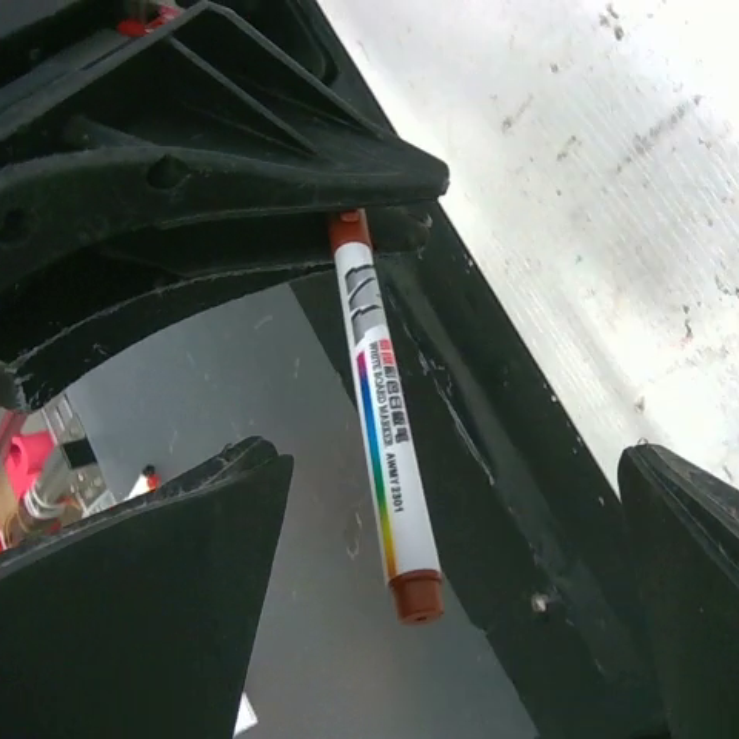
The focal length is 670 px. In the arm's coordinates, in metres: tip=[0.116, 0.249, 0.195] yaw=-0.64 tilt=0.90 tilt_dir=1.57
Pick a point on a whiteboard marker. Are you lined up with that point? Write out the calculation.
Whiteboard marker: pixel (413, 570)
Going straight down, the gripper lands at: (451, 450)
Gap right in the image ≈ 0.010 m, after correcting for the viewing angle (in raw pixels, the point is left of the landing spot)
Gap up in the image ≈ -0.016 m
Image right, in the arm's axes = (cos(yaw), sin(yaw)) = (cos(-0.64), sin(-0.64)) = (0.802, -0.597)
Image up, in the arm's axes = (-sin(yaw), cos(yaw)) = (0.597, 0.802)
Move = gap right × image right + gap up × image up = 0.010 × (0.802, -0.597) + (-0.016) × (0.597, 0.802) = (-0.002, -0.019) m
Target = tip + move = (0.116, 0.249) + (-0.002, -0.019) = (0.114, 0.230) m
Distance to move = √((-0.002)² + (-0.019)²) = 0.019 m
Lined up (within 0.02 m)? 0.019 < 0.02, so yes
